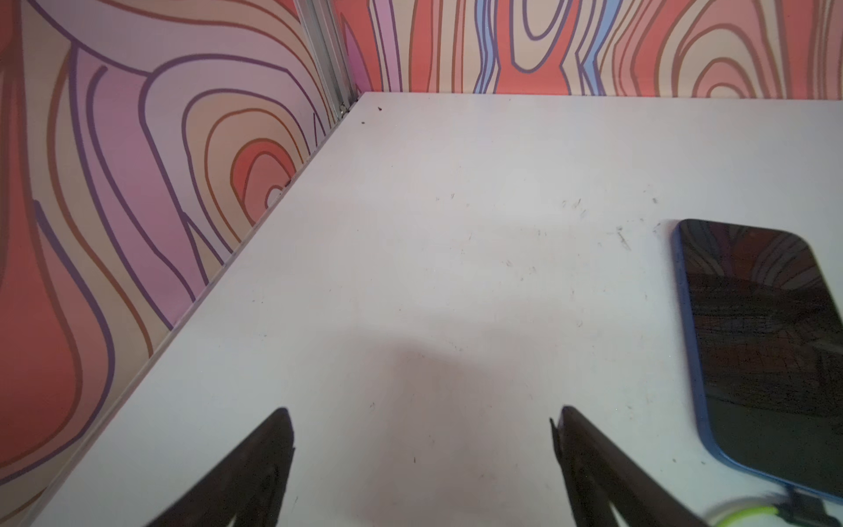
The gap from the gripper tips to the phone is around 20.7 centimetres.
